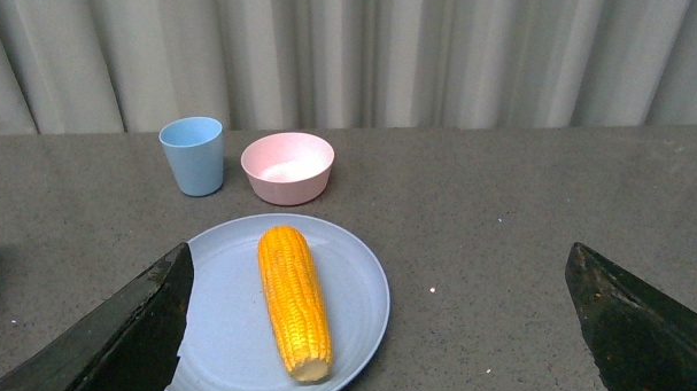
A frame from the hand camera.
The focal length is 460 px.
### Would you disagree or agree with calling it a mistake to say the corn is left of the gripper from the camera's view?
disagree

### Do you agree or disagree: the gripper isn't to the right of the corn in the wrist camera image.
disagree

